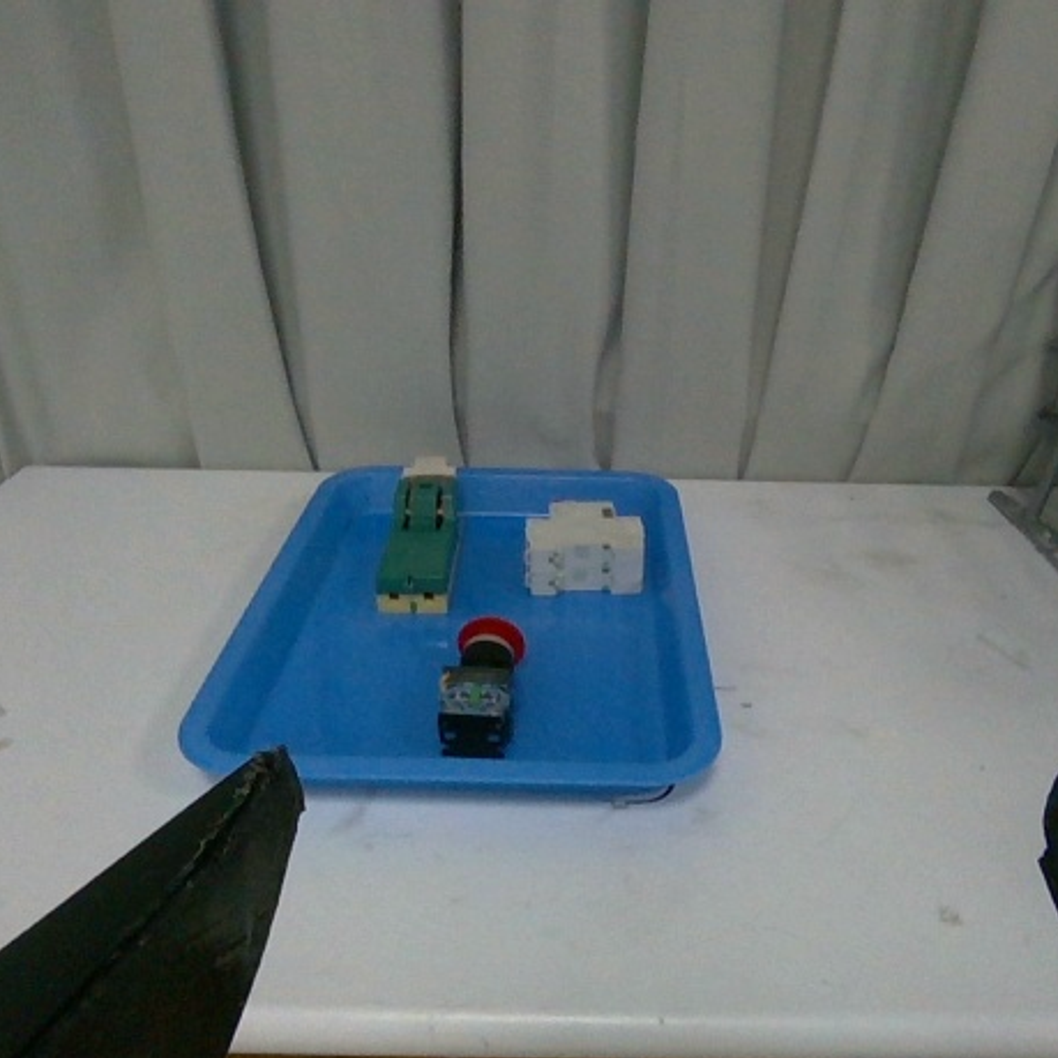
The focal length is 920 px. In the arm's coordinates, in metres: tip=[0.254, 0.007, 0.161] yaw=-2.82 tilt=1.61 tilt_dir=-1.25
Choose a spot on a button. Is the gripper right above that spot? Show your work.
Button: at (482, 688)
Going straight down, the gripper lands: below the picture
Error right in the picture ≈ -0.050 m
Error up in the picture ≈ 0.312 m
Picture right, in the arm's axes = (cos(yaw), sin(yaw)) = (cos(-2.82), sin(-2.82)) = (-0.949, -0.316)
Picture up, in the arm's axes = (-sin(yaw), cos(yaw)) = (0.316, -0.949)
Move = error right × picture right + error up × picture up = -0.050 × (-0.949, -0.316) + 0.312 × (0.316, -0.949) = (0.146, -0.280) m
Target = tip + move = (0.254, 0.007) + (0.146, -0.280) = (0.400, -0.273) m
Length of the move = √(0.146² + (-0.280)²) = 0.316 m
Lined up (within 0.02 m)? 0.316 ≥ 0.02, so no
